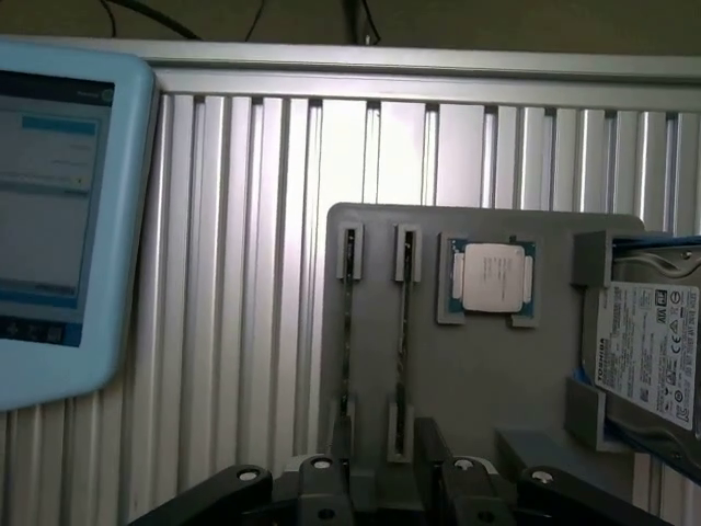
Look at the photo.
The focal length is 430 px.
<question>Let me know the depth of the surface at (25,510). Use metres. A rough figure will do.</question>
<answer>0.29</answer>
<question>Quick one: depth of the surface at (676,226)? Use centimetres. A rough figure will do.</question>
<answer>29</answer>
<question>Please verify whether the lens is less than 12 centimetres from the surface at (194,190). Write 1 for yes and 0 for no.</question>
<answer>0</answer>
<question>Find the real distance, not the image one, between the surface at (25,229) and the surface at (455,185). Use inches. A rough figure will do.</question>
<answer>11</answer>
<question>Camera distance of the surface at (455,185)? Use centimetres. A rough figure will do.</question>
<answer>29</answer>
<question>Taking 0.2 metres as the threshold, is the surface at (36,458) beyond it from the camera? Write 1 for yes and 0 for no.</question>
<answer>1</answer>
